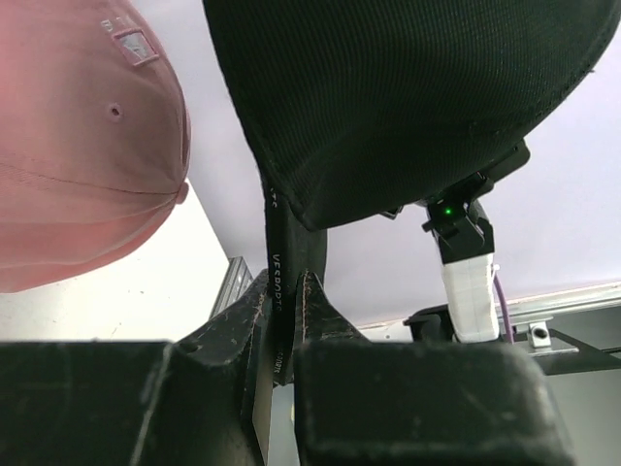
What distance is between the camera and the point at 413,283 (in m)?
0.884

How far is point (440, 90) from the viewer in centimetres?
10.2

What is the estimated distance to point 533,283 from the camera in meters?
0.874

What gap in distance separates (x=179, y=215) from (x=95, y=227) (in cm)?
48.8

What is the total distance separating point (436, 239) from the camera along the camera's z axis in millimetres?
420

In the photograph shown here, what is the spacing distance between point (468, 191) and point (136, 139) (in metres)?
0.314

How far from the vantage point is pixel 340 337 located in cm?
8.3

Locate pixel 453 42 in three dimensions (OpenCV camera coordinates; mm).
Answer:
(37, -48, 93)

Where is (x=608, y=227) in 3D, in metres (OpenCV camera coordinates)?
(0.640, -0.019, 0.789)

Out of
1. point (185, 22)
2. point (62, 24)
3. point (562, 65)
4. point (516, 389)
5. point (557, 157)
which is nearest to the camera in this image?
point (516, 389)

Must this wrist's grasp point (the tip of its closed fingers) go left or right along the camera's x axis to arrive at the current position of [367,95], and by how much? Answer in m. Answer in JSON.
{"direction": "right", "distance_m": 0.022}

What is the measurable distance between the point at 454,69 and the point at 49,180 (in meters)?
0.165

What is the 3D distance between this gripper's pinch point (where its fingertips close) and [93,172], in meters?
0.105

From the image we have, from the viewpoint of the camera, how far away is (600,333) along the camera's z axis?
0.910 meters

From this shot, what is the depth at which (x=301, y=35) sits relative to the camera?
0.083 meters

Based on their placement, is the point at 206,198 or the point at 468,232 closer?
the point at 468,232

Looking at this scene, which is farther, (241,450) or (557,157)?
(557,157)

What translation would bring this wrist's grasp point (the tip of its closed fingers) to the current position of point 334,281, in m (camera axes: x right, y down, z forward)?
(0.078, 0.087, 0.742)

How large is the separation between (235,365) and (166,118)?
0.180 metres

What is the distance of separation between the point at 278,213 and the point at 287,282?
0.025 m

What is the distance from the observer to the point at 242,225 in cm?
83.8

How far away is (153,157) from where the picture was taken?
7.86 inches

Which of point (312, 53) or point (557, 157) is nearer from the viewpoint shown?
point (312, 53)

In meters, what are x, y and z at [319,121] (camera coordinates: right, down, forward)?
(0.004, -0.029, 0.097)

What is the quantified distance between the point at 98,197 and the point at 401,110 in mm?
146

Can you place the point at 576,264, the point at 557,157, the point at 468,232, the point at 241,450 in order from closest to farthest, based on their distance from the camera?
the point at 241,450 → the point at 468,232 → the point at 557,157 → the point at 576,264

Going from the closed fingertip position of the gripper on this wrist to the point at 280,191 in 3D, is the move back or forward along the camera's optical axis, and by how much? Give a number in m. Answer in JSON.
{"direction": "back", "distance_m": 0.046}
